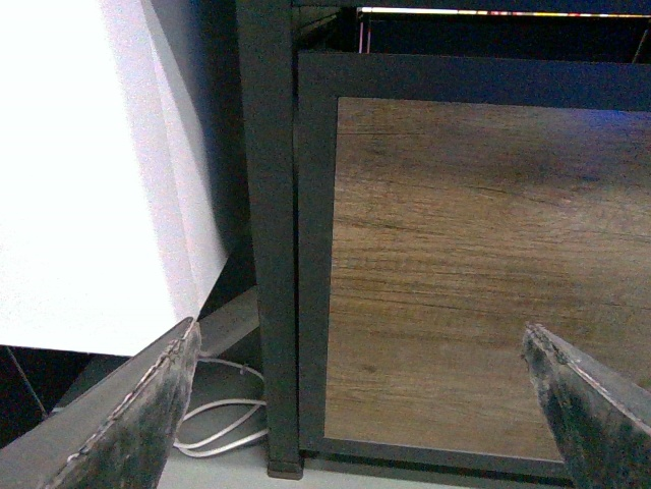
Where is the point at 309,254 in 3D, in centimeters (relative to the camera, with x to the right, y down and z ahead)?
(-1.4, 0.5, 36.9)

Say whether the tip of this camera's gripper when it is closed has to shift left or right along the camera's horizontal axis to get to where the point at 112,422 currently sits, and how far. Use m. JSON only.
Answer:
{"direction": "left", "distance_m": 0.044}

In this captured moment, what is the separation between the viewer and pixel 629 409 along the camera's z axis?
0.231ft

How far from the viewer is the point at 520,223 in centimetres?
33.8

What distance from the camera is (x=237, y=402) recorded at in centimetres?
68.9

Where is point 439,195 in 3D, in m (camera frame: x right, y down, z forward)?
(0.094, -0.043, 0.330)

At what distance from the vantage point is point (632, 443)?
0.07 m

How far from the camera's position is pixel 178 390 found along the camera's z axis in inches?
3.48

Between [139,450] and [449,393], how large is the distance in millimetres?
452

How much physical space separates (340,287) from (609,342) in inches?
10.69

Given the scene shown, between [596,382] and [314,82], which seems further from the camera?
[314,82]

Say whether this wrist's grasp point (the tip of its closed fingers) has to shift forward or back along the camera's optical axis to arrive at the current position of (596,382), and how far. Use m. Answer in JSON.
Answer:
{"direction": "back", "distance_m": 0.025}

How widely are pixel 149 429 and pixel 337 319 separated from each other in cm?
34.1

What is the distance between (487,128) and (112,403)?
30.3 centimetres

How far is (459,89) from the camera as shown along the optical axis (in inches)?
11.16

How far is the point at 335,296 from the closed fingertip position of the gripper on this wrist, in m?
0.30

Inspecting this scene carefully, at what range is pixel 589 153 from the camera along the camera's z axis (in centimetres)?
30.6

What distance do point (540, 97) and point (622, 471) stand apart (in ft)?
0.90

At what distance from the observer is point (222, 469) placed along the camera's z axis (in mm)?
617

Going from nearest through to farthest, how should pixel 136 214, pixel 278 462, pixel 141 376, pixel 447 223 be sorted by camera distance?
1. pixel 141 376
2. pixel 136 214
3. pixel 447 223
4. pixel 278 462

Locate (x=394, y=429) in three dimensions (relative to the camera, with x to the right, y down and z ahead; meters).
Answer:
(0.085, 0.223, 0.498)

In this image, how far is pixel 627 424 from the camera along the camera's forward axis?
0.07 m

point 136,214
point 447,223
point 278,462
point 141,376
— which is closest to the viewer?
point 141,376

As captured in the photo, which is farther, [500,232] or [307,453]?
[307,453]

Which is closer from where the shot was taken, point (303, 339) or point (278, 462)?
point (303, 339)

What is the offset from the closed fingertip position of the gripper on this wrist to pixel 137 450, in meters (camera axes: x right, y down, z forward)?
(-0.044, 0.016, -0.027)
